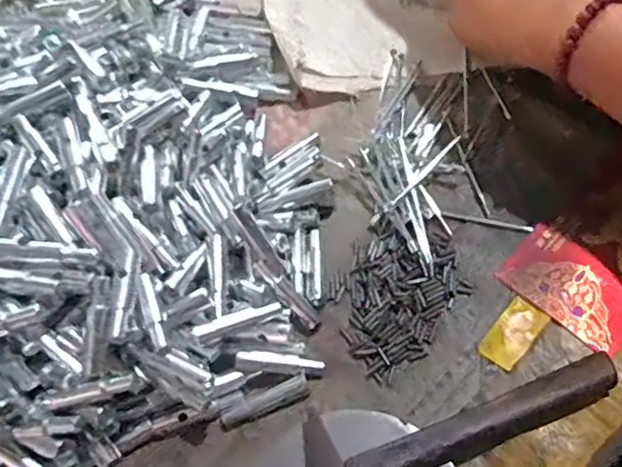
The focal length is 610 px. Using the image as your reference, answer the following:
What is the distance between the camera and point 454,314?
0.364 m

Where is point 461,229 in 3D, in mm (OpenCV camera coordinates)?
(101, -2, 393)

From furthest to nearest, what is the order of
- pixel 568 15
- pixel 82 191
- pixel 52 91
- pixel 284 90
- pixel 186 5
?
pixel 186 5
pixel 284 90
pixel 52 91
pixel 82 191
pixel 568 15

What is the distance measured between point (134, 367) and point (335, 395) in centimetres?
11.1

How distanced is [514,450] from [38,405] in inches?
9.89

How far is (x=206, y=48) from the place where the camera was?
0.484m

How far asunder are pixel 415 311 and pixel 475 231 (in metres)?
0.071

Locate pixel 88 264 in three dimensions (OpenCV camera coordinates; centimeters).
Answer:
(-11.7, 1.8, 35.9)

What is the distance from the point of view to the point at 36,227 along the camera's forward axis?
1.211 ft

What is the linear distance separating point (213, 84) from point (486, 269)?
0.229 meters

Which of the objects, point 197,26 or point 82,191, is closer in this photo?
point 82,191

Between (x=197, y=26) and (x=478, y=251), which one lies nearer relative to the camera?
(x=478, y=251)

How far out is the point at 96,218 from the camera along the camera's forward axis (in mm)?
364

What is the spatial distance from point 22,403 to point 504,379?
255mm

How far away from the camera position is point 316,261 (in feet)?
1.296

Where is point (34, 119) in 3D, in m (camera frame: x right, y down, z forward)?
(-0.161, -0.066, 0.409)

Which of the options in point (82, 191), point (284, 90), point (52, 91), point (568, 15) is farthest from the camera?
point (284, 90)

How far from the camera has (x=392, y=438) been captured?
326 mm

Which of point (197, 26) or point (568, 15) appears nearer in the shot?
point (568, 15)

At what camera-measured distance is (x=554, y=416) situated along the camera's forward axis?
0.315 meters

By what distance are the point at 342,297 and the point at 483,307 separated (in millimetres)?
89

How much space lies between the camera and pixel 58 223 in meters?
0.363

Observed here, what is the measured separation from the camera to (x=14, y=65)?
436mm
